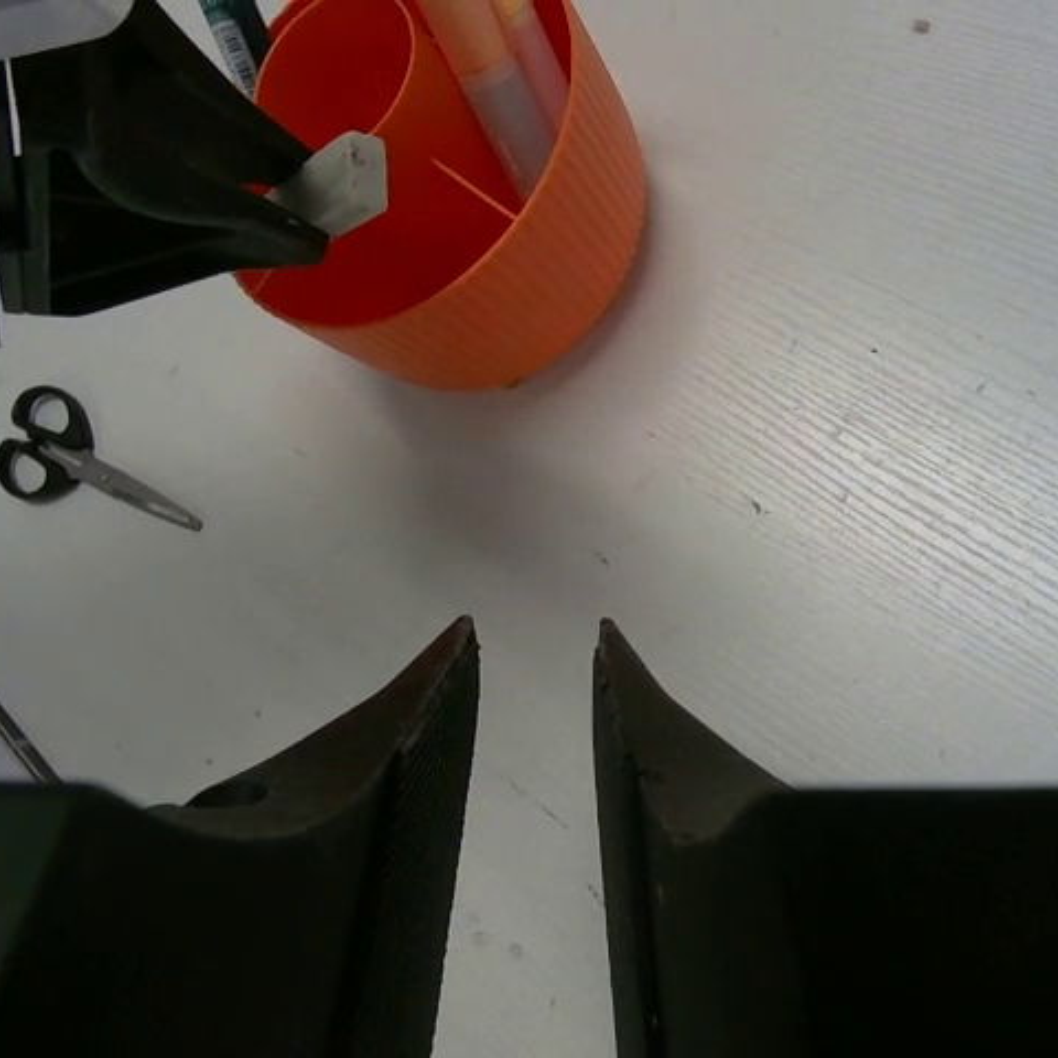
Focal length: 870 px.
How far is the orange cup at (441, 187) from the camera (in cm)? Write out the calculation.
Physical span ≈ 10.9 cm
Edge pixels: (441, 60), (441, 386)
Apparent span = 386 - 60 = 326 px
Depth = focal length × physical span / apparent span = 870 × 10.9 / 326 = 29.1 cm
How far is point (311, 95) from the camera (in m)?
0.293
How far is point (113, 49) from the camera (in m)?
0.187
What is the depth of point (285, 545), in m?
0.397
